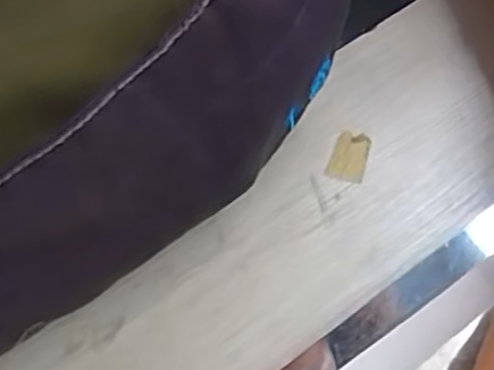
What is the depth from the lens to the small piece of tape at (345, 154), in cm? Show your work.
Opposite edges: (357, 133), (341, 181)
Physical span across the line of sight: about 2.4 cm
Span in the image = sqrt((357 - 341)^2 + (181 - 133)^2) = 51 px
Focal length: about 730 px
Distance from the camera = focal length * physical span / span in the image = 730 * 2.4 / 51 = 34.4 cm
